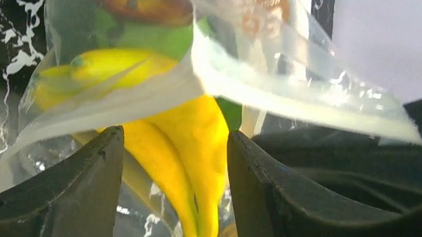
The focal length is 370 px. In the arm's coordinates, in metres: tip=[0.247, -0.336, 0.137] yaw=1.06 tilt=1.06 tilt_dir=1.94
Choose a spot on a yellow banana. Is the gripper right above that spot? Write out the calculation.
Yellow banana: at (186, 143)
Going straight down, the gripper lands at: (27, 104)
Offset right in the picture ≈ 0.061 m
Offset up in the picture ≈ -0.022 m
Picture right, in the arm's axes = (cos(yaw), sin(yaw)) = (cos(1.06), sin(1.06)) = (0.489, 0.872)
Picture up, in the arm's axes = (-sin(yaw), cos(yaw)) = (-0.872, 0.489)
Move = offset right × picture right + offset up × picture up = 0.061 × (0.489, 0.872) + (-0.022) × (-0.872, 0.489) = (0.049, 0.042) m
Target = tip + move = (0.247, -0.336) + (0.049, 0.042) = (0.296, -0.294) m
Distance to move = √(0.049² + 0.042²) = 0.065 m
Lined up (within 0.02 m)? 0.065 ≥ 0.02, so no
